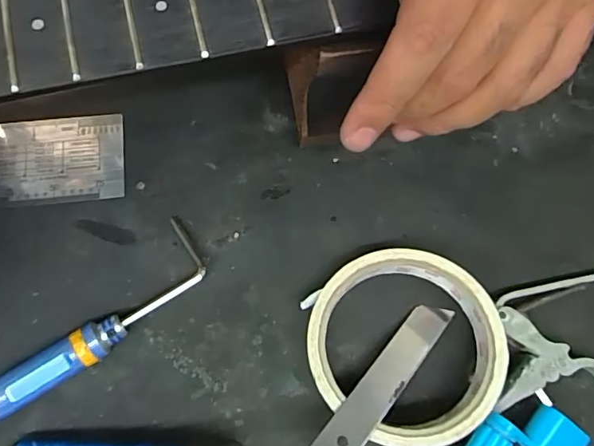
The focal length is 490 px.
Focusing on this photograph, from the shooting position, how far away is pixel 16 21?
17.1 centimetres

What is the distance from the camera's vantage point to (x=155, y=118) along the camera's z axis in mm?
285

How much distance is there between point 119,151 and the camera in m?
0.276

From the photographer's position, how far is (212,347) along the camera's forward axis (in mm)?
251

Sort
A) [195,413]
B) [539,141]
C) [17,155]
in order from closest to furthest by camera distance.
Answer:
1. [195,413]
2. [17,155]
3. [539,141]

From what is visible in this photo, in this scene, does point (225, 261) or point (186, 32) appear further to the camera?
point (225, 261)

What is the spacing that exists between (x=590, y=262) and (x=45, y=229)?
0.301 metres

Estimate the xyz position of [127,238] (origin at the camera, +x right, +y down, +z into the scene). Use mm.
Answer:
(-93, 8, 263)

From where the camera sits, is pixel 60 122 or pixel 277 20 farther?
pixel 60 122

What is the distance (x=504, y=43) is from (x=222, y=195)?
161 millimetres

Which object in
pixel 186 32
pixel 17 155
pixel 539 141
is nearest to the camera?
pixel 186 32

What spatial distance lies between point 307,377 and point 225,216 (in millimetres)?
97

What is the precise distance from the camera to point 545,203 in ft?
0.945

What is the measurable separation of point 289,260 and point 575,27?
6.37 inches

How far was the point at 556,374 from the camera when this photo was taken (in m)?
0.249

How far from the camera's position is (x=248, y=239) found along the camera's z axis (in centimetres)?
26.8

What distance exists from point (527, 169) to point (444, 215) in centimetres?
5.8

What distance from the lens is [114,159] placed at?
27.4 cm

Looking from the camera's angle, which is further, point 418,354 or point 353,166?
point 353,166

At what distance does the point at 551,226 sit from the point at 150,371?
235 millimetres

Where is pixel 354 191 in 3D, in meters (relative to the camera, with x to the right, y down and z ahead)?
(0.033, -0.018, 0.281)

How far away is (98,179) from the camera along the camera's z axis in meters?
0.270

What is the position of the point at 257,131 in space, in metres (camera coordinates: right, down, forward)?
(-0.023, -0.054, 0.286)
